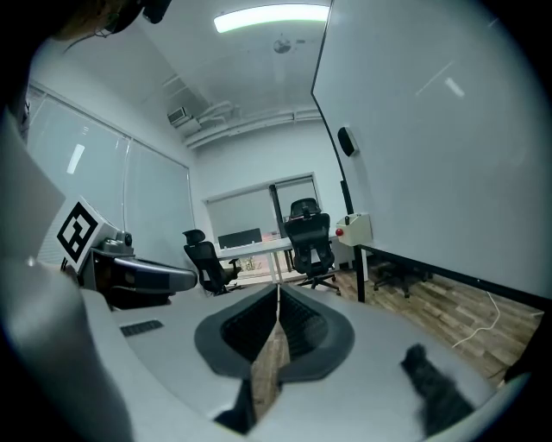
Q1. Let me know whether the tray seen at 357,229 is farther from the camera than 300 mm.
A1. Yes

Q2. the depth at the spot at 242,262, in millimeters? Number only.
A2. 2799

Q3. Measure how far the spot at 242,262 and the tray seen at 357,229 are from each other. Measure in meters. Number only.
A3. 2.753

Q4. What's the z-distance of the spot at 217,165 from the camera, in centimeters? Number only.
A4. 229.8

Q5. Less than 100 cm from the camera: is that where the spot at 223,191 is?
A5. No

